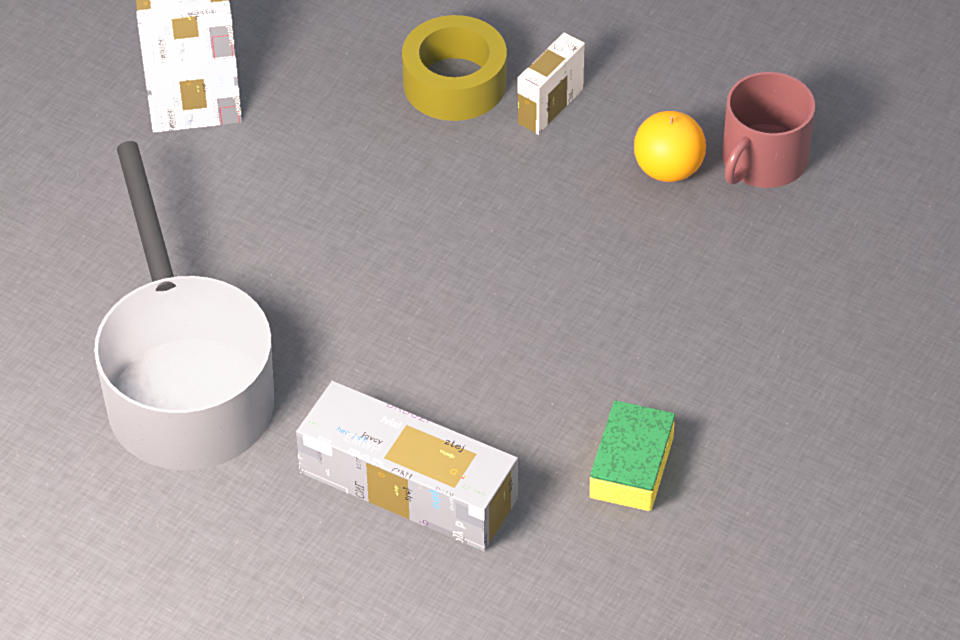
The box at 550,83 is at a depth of 10.0 ft.
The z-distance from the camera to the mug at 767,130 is 10.1 ft.
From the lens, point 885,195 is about 9.9 ft away.
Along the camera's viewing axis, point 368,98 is 10.2 ft out.
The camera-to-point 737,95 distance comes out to 10.0 ft.
